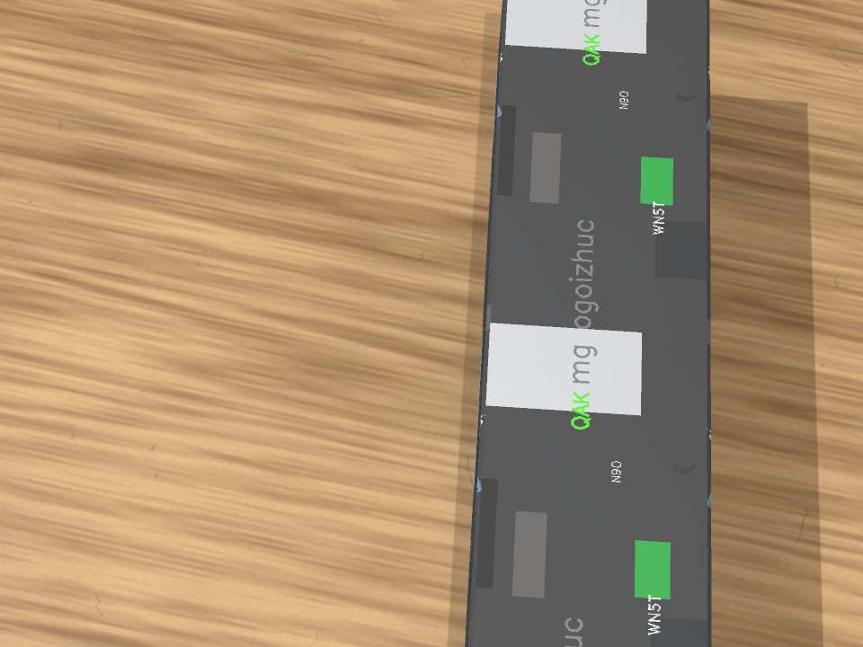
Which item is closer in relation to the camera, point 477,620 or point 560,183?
point 477,620

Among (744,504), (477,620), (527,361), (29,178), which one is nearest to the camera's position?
(477,620)

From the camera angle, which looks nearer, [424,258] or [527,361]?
[527,361]

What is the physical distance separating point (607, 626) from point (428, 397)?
85mm

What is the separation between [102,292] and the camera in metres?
0.514

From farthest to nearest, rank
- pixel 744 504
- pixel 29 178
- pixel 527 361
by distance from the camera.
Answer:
pixel 29 178 > pixel 744 504 > pixel 527 361

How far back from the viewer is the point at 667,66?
501 mm

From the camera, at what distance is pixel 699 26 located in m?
0.507

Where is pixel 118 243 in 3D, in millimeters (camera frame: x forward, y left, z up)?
(521, 66, 17)

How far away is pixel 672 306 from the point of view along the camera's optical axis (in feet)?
1.542

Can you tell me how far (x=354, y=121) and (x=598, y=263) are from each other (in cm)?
8.8

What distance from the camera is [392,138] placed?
538mm

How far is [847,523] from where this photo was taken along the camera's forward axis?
1.609 ft

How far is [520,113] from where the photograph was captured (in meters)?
0.493

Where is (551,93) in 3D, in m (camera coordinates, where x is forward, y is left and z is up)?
(0.496, -0.024, 0.046)

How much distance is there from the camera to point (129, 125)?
538mm

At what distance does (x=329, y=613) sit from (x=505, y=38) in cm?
12.2

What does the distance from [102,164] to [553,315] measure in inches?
4.65

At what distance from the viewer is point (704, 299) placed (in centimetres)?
47.1

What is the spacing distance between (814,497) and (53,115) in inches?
7.22

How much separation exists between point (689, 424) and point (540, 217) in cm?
5.3

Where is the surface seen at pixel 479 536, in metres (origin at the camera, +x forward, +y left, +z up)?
(0.443, -0.009, -0.038)

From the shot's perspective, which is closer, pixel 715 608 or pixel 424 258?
pixel 715 608
